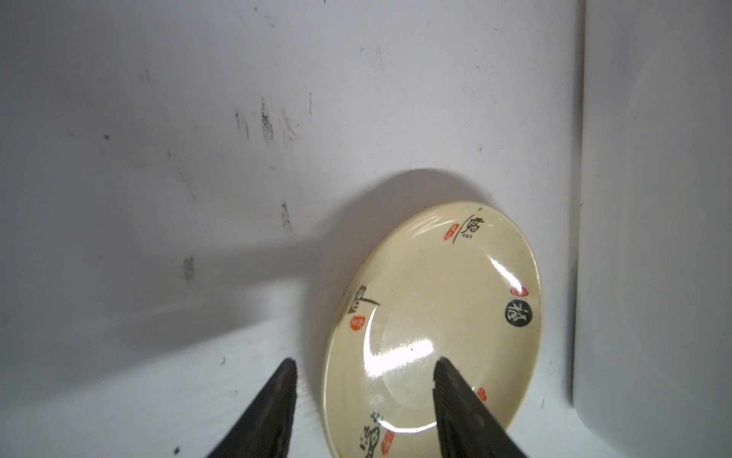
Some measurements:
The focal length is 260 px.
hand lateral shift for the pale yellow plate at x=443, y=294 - Right 1.9 inches.
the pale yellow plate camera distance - 6.0 inches.
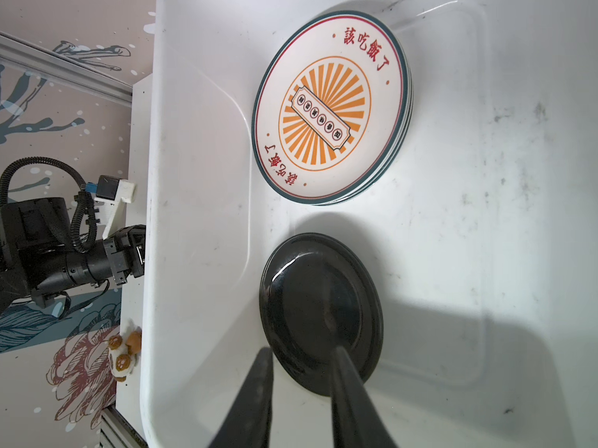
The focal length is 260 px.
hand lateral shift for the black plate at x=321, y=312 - Right 0.9 inches.
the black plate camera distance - 11.0 inches.
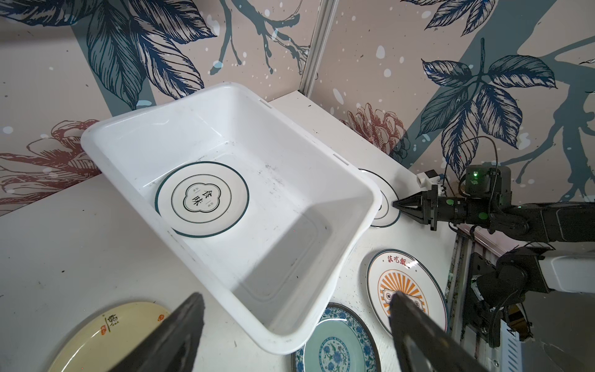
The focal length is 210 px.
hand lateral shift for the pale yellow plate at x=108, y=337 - Left 10.2 inches.
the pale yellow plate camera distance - 11.5 inches.
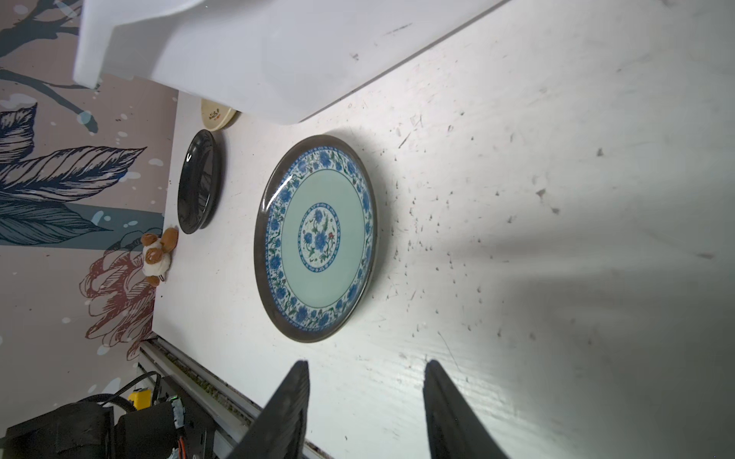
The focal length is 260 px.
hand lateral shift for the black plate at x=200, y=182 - Left 9.8 inches.
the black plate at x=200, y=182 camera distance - 15.5 inches.
